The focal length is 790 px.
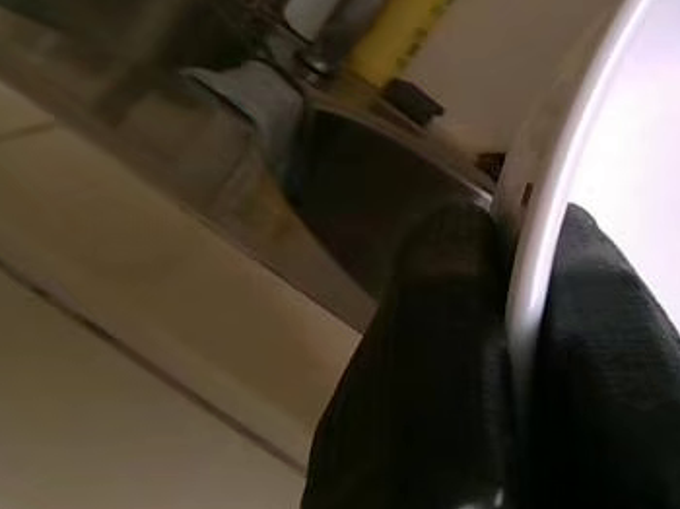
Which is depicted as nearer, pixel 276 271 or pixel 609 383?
pixel 609 383

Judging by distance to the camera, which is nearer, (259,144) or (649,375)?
(649,375)

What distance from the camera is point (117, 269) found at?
226 mm

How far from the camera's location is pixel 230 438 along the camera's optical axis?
218 millimetres

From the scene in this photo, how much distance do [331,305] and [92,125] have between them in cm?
11.0

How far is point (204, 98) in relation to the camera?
44.1cm

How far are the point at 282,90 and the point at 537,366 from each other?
19.16 inches

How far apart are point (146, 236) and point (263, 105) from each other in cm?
24.9

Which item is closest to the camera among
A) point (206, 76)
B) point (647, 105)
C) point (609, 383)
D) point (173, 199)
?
point (609, 383)

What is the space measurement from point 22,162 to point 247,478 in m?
0.112

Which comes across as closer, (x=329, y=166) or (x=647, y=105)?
(x=647, y=105)

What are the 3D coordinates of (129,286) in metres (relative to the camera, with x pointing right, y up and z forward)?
(-0.056, -0.008, 0.222)

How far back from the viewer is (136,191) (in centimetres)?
27.1

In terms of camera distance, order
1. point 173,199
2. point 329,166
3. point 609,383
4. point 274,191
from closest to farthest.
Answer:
point 609,383 → point 173,199 → point 274,191 → point 329,166

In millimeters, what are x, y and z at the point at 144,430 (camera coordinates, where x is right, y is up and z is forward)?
(-51, -46, 222)

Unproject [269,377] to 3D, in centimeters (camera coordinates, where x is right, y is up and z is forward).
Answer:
(-1.9, -3.3, 22.5)

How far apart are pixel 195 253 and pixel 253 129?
19.9 centimetres

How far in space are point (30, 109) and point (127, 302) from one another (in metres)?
0.098

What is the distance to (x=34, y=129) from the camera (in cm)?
26.5

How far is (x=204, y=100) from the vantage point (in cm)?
43.7

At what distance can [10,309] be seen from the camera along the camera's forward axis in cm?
21.8

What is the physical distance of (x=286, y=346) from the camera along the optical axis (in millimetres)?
244

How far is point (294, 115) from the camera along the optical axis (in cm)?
53.5
